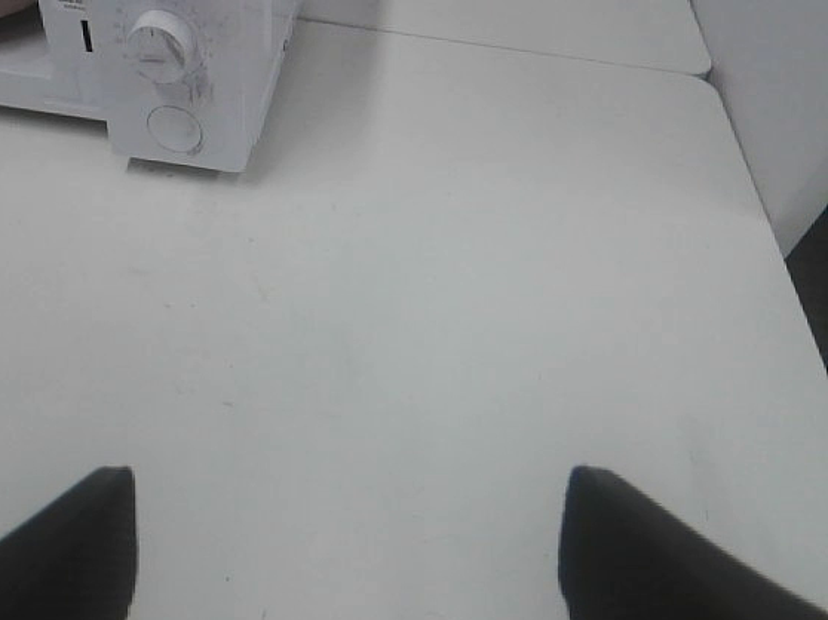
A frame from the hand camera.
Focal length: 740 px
Q1. How far to go forward till I'm level with the microwave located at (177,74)?
A1. about 36.7 centimetres

Q2. Test item: indicate whether the microwave is located left or right of the gripper.
A2. left

Q3. Which vertical adjustment, up or down in the camera picture, aims the jaws straight at the microwave?
A3. up

